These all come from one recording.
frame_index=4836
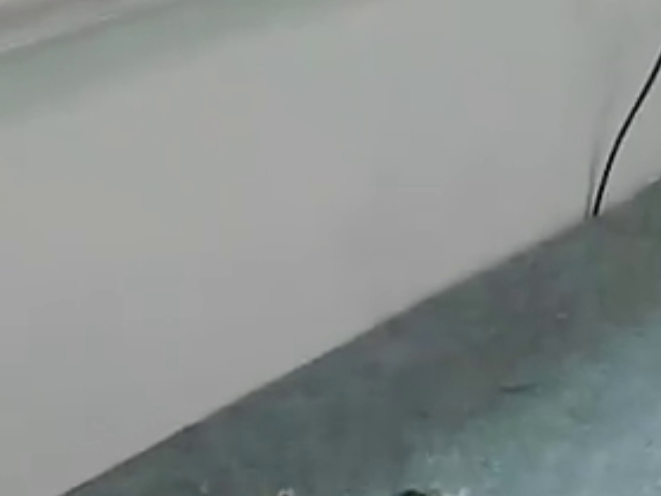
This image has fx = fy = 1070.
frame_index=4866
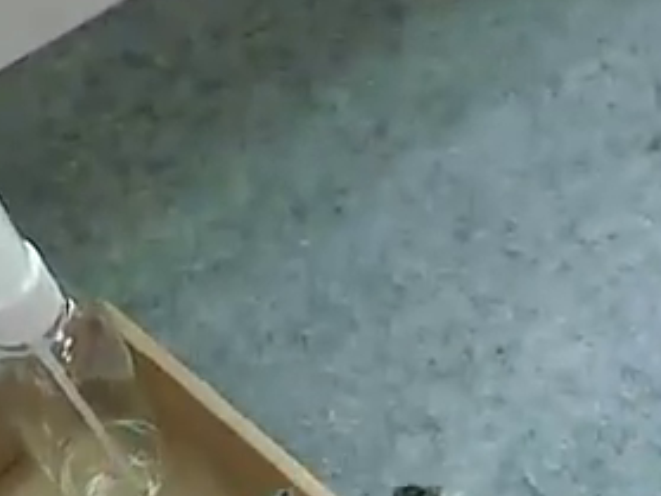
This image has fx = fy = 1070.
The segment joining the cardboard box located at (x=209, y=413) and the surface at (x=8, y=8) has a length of 229 millimeters.
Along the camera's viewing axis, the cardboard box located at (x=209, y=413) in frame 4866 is 322 millimeters out.
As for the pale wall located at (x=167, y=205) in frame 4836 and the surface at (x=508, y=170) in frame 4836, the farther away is the surface at (x=508, y=170) in frame 4836.
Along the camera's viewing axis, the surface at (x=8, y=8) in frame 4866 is 465 millimeters out.
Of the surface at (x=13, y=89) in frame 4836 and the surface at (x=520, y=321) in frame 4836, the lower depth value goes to the surface at (x=13, y=89) in frame 4836.
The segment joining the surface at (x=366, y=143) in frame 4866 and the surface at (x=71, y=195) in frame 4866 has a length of 119 millimeters.
